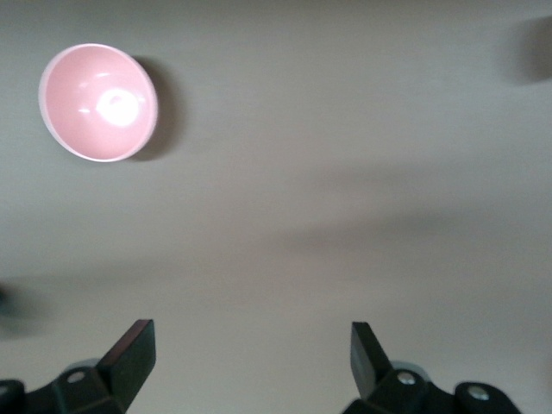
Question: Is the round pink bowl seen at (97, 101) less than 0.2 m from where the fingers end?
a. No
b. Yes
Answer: a

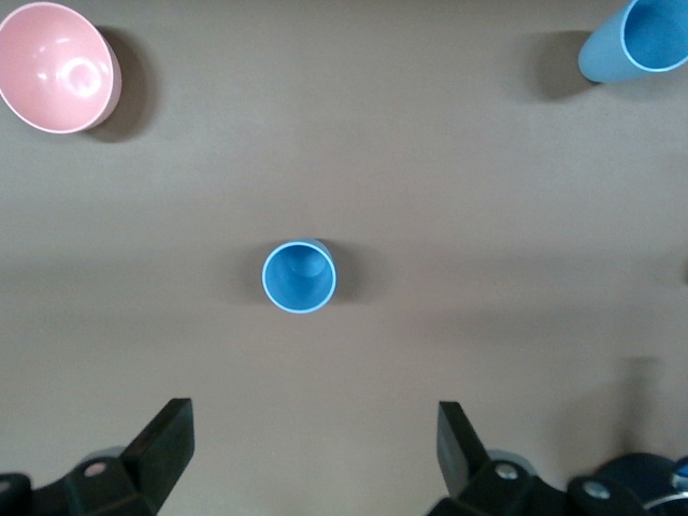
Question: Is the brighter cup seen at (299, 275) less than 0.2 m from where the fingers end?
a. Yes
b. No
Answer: b

